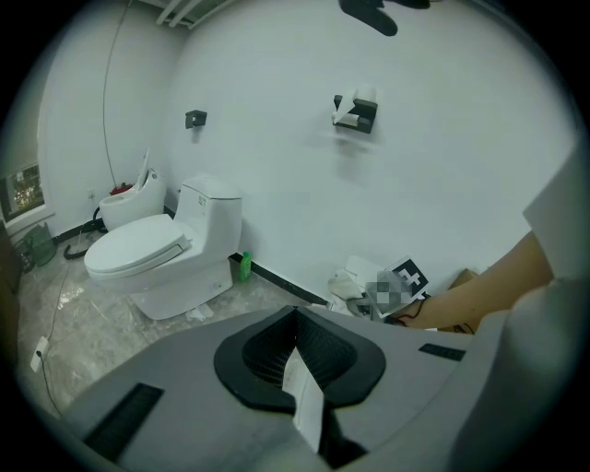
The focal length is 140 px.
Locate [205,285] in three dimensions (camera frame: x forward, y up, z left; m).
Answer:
(0.683, -0.286, 0.506)

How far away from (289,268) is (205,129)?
1236 millimetres

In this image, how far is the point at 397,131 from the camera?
1.396ft

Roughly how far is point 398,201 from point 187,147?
1.635 metres

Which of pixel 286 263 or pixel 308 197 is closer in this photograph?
pixel 308 197

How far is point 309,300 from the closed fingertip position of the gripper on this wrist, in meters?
0.882

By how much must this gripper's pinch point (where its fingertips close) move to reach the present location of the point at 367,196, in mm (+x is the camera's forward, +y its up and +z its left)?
(465, 225, -319)

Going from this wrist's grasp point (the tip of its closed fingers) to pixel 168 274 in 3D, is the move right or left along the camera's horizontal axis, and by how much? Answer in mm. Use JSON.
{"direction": "left", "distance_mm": 515}

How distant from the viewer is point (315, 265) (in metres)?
0.798

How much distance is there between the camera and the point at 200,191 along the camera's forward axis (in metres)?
0.538

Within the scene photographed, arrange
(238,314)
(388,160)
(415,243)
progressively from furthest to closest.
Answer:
1. (238,314)
2. (415,243)
3. (388,160)

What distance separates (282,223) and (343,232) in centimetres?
34.2

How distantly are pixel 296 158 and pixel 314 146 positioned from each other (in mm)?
108

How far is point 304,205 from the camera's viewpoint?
2.332 ft

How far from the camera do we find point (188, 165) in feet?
3.334

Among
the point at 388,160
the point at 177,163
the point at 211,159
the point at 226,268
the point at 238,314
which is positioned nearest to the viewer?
the point at 388,160

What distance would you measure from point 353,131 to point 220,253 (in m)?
0.835

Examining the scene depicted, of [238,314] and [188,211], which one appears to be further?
[238,314]

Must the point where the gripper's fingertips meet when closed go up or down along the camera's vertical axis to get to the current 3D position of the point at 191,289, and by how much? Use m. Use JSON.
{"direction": "down", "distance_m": 0.240}

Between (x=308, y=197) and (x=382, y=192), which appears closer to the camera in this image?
(x=382, y=192)

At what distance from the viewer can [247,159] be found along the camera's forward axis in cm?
75.8

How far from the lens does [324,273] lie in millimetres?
795

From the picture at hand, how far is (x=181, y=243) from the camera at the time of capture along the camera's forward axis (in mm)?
470

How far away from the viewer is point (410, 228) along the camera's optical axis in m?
0.532

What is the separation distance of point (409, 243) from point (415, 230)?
2.81 inches

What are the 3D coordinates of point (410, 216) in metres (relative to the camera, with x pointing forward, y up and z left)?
(0.517, 0.084, -0.520)

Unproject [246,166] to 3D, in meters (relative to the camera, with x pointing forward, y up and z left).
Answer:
(0.774, 0.417, 0.293)
